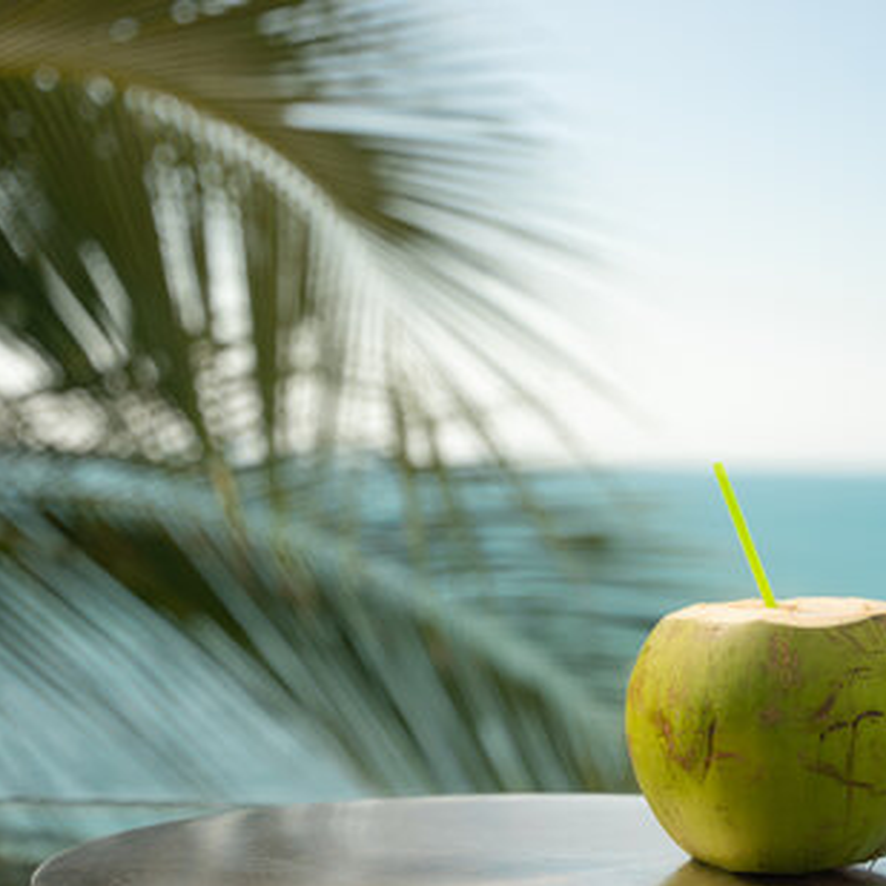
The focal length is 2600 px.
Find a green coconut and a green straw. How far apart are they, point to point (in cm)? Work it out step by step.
Green coconut: at (792, 729), depth ≈ 124.9 cm
Green straw: at (744, 534), depth ≈ 136.1 cm
Gap in the image plane ≈ 9.4 cm
Depth gap = 136.1 − 124.9 = 11.2 cm
Total distance = √(gap in the image plane² + depth gap²) = √(9.4² + 11.2²) = 14.6 cm
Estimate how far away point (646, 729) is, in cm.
130.7
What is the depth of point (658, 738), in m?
1.295
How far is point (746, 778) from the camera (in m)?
1.257
